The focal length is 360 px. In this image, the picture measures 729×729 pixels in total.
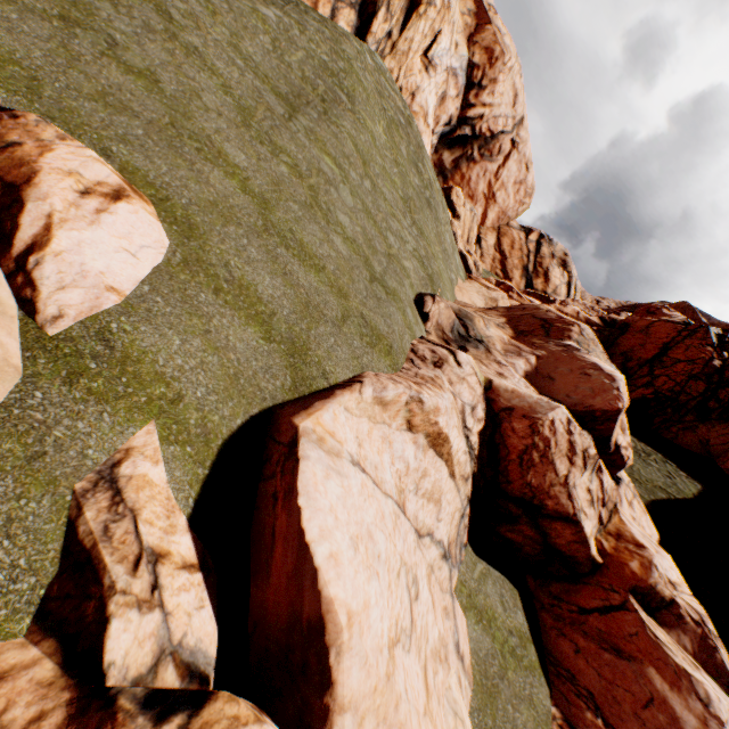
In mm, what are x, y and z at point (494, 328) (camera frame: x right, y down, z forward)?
(6603, -1816, 18453)

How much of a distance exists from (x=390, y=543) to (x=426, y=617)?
2451 millimetres

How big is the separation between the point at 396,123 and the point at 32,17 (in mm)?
20869

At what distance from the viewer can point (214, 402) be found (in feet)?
19.5

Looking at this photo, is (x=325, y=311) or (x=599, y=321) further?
(x=599, y=321)

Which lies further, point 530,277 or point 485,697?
point 530,277

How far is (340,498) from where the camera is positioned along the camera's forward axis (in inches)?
226

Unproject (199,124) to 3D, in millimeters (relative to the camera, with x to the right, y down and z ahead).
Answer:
(-4276, -6229, 9469)

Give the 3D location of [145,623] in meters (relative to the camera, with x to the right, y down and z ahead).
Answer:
(-2.15, 2.55, 3.58)

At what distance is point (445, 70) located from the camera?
3766 centimetres

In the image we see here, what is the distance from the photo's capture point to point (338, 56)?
64.8 ft

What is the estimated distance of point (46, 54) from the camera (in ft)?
24.0

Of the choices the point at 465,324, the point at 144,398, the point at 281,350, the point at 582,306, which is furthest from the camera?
the point at 582,306

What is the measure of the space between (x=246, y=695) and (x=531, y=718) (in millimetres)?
8653

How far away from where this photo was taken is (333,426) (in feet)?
21.9

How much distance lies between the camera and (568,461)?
1242cm

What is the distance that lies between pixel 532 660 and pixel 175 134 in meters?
16.8

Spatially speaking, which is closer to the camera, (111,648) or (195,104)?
(111,648)

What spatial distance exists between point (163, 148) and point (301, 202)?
413 centimetres

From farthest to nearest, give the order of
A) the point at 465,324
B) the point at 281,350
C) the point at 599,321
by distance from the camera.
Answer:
the point at 599,321 > the point at 465,324 > the point at 281,350

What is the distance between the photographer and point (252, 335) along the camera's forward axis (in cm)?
729

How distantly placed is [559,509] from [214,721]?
11.9 metres

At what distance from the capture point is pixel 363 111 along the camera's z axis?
64.2ft
